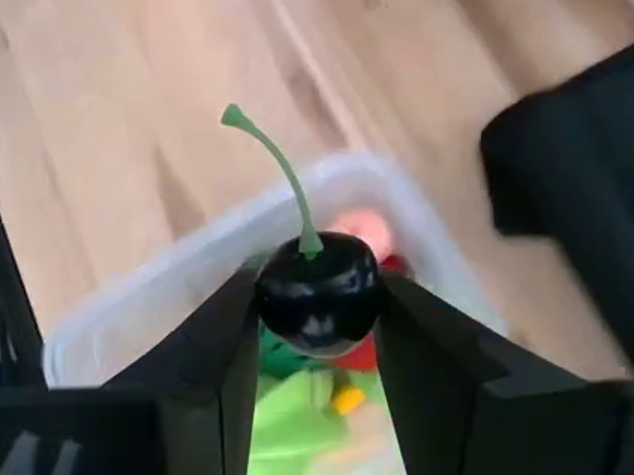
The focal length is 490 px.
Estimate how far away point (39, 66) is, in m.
0.338
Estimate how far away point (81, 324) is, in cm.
20.9
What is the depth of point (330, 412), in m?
0.236
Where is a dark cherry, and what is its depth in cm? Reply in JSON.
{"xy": [319, 294], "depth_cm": 9.2}
